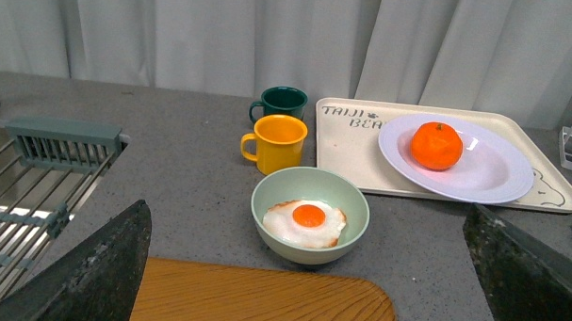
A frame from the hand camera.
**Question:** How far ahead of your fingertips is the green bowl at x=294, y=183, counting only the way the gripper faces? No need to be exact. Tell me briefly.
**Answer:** 32 cm.

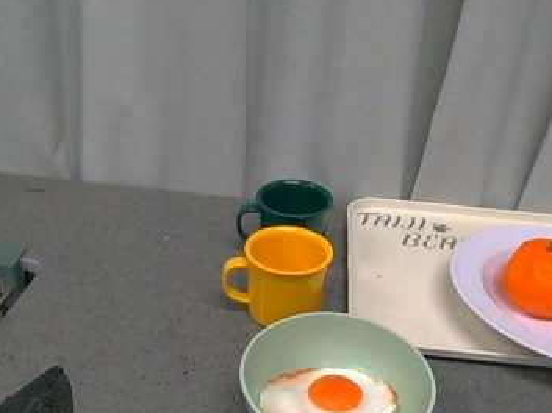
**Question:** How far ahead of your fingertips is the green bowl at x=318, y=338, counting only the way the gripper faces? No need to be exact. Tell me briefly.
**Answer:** 32 cm.

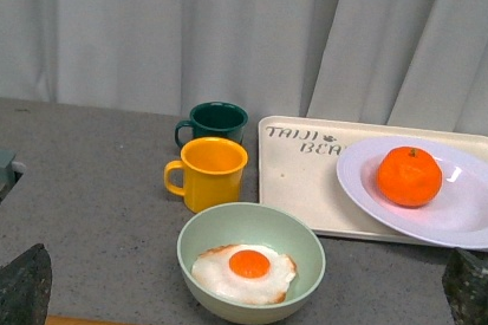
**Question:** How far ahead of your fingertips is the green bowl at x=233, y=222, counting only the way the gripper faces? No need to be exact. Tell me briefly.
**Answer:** 32 cm.

